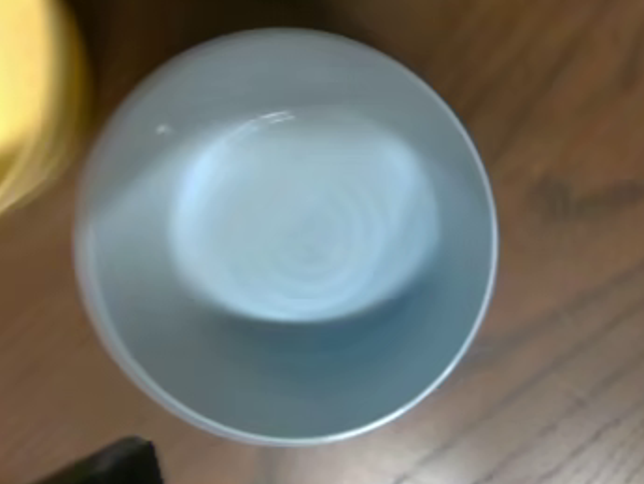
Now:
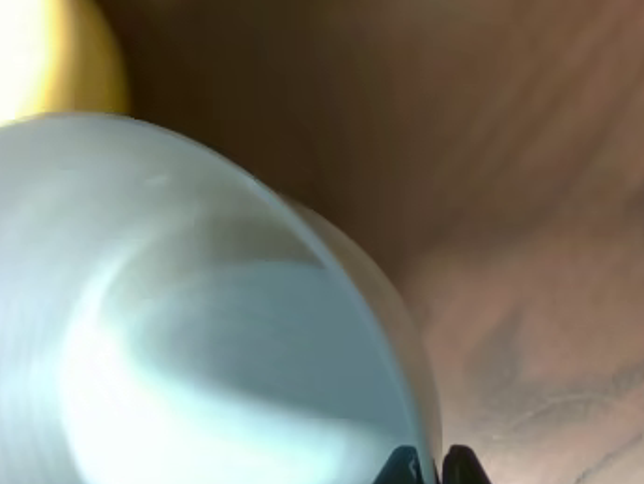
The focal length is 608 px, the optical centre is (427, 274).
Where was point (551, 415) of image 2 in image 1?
[462, 363]
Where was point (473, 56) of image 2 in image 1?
[407, 61]
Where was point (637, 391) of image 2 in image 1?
[531, 343]
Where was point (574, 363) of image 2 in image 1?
[482, 320]
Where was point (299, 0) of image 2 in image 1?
out of view
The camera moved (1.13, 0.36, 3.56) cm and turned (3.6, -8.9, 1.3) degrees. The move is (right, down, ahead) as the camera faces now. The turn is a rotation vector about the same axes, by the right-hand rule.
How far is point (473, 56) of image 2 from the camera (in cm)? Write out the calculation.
Same point in image 1: (407, 61)
Lens distortion: small
Corrected for the turn = (407, 61) rotated by (-3.6, 8.9, -1.3) degrees = (497, 101)
Shift in y = 101 − 56 = 45 px
Pixels from centre = 101 − 274 = -173 px
Depth = (focal length × move down − pixels from centre × move ahead) / shift = (608 × 0.36 − (-173) × 3.56) / 45 = (218.88 − (-615.88)) / 45 = 834.76 / 45 = 18.6 cm
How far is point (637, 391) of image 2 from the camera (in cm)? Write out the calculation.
Same point in image 1: (531, 343)
Lens distortion: small
Corrected for the turn = (531, 343) rotated by (-3.6, 8.9, -1.3) degrees = (635, 382)
Shift in y = 382 − 391 = -9 px, too small to triangulate
Estimated depth ≈ 18.6 cm
